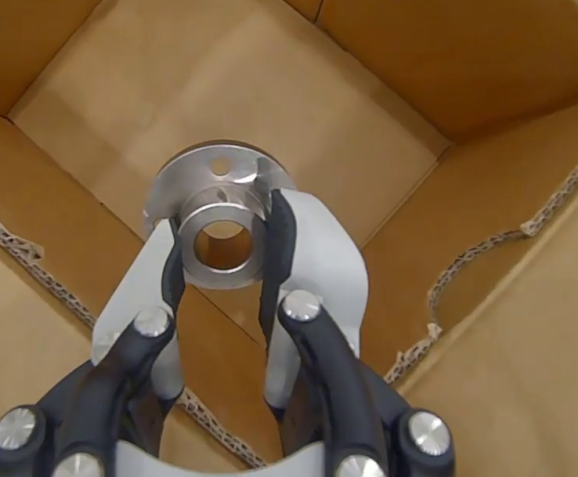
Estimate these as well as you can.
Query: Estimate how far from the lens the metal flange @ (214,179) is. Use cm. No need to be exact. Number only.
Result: 13
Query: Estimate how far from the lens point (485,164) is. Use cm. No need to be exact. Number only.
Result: 23
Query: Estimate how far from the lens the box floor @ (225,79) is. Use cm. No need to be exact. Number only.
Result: 28
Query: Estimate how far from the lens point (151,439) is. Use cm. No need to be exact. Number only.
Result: 8
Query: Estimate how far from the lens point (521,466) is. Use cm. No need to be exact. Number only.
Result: 13
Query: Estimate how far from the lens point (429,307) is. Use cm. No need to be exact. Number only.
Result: 17
